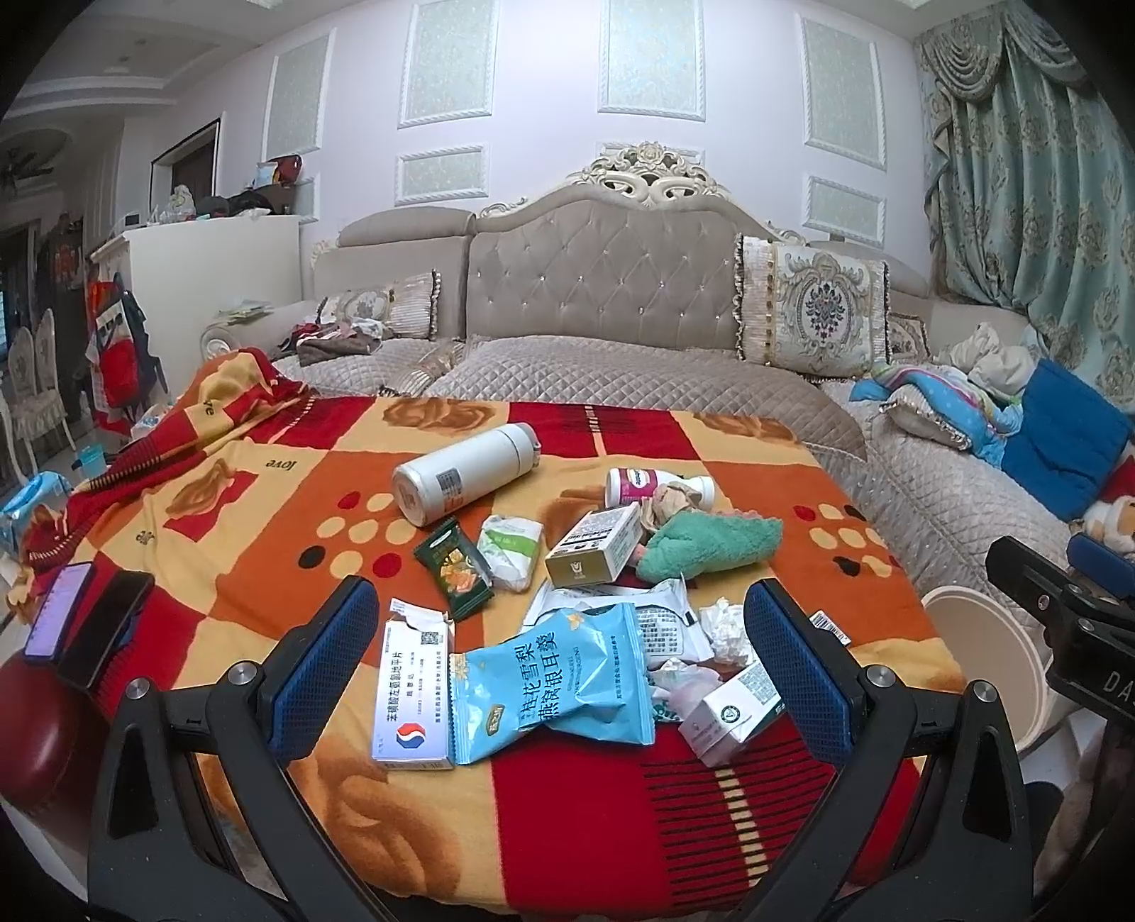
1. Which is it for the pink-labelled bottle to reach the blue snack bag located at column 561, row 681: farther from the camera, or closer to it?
closer
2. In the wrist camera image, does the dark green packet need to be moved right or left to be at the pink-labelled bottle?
right
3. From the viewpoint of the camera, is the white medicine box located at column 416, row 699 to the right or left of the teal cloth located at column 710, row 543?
left
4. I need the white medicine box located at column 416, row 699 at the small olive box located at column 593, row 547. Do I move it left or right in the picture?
right
